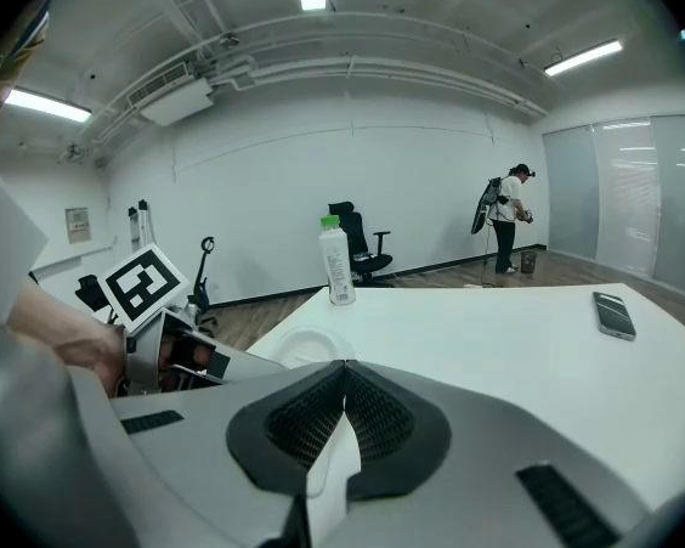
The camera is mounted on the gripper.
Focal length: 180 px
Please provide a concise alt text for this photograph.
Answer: A gripper's view of a white table in a room where a person stands in the background.
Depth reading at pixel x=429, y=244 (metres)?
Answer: The depth is 2.55 m.
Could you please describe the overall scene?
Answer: The view looks past a grey gripper towards a white table holding a bottle with a green cap, a round white dish-like item and a dark phone-like device. Behind the table are a black office chair and a standing person wearing a backpack, in a white-walled room with exposed ceiling pipes. On the left, a hand is near another device bearing a black-and-white square marker.
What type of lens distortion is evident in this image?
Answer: Wide-angle fisheye distortion
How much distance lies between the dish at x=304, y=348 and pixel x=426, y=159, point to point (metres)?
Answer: roughly 2.89 m
